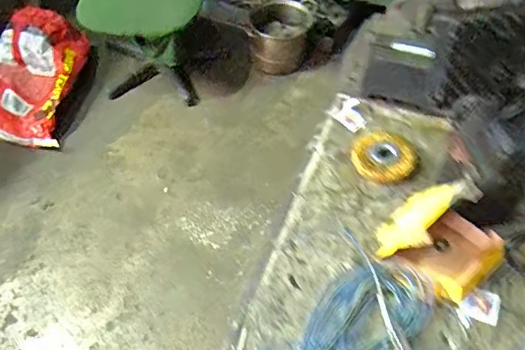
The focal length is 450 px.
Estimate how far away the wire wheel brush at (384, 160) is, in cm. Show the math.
Edges: (349, 157), (418, 157)
Physical span across the line of sight ≈ 11.6 cm
Span in pixels = 418 - 349 = 69 px
Depth = focal length × physical span / span in pixels = 450 × 11.6 / 69 = 75.7 cm
